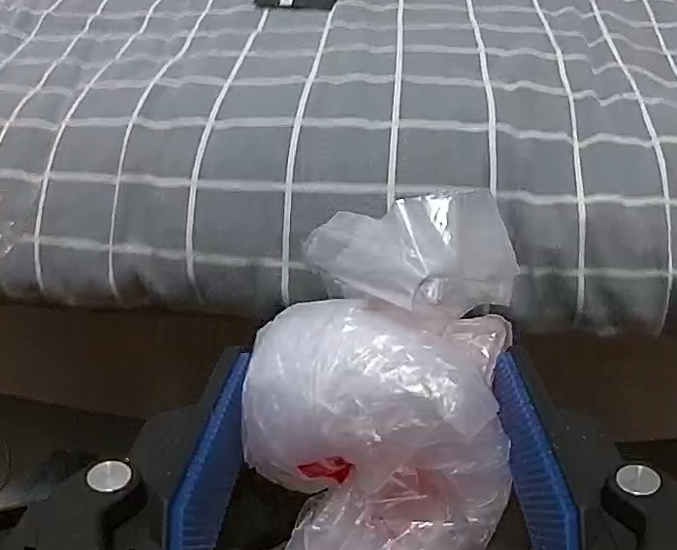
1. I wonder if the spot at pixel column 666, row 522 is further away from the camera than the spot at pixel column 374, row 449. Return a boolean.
False
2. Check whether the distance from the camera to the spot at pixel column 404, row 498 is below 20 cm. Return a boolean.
True
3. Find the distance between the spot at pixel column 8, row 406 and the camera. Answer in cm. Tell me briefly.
The spot at pixel column 8, row 406 sits about 79.3 cm away.
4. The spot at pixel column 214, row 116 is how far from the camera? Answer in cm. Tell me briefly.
31.2 cm or so.
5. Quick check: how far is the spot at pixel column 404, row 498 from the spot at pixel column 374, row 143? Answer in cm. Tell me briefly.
About 22.0 cm.
